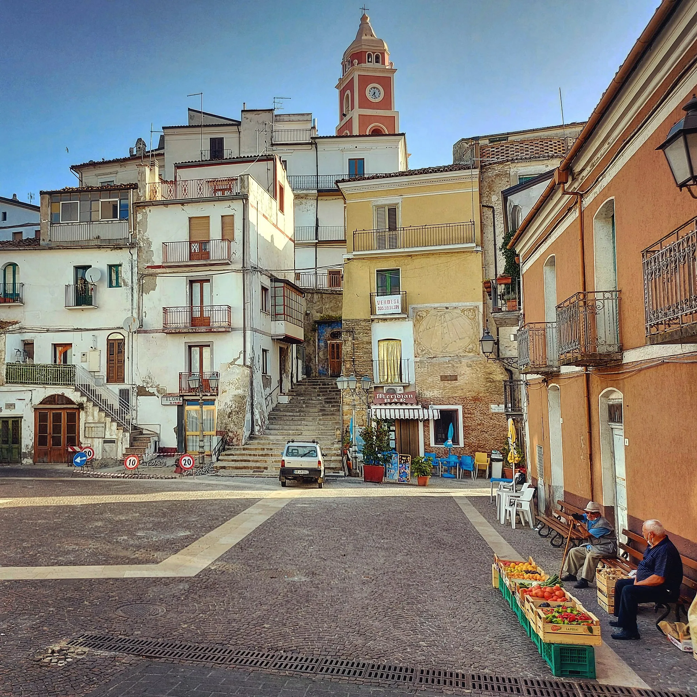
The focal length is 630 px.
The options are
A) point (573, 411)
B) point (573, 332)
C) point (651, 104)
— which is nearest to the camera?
point (651, 104)

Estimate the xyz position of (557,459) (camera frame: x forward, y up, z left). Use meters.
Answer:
(13.85, -2.45, -4.60)

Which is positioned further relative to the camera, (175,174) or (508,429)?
(175,174)

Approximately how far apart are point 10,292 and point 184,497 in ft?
56.8

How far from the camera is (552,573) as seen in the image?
32.4ft

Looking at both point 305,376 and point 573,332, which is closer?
point 573,332

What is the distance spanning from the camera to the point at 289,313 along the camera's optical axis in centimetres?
3162

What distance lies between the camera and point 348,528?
13.4m

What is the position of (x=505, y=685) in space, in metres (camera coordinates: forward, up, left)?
(5.84, -3.12, -1.46)

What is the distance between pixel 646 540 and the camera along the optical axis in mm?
7938

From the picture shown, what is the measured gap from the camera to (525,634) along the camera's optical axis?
279 inches

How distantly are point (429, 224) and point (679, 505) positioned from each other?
2177cm

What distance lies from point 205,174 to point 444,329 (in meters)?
17.3

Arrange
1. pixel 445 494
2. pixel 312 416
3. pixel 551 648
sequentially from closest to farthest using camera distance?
pixel 551 648 → pixel 445 494 → pixel 312 416

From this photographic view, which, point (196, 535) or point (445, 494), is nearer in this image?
point (196, 535)

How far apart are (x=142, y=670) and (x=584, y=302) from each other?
7964mm

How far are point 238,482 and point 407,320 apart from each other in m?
10.4

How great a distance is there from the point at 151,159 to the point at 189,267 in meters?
10.3

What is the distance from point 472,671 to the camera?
20.1 ft

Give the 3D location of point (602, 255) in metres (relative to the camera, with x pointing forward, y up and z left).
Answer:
(10.38, 1.53, -4.18)

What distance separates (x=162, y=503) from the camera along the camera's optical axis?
54.7 feet

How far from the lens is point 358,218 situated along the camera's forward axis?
94.4ft

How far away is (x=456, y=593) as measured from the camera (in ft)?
28.6
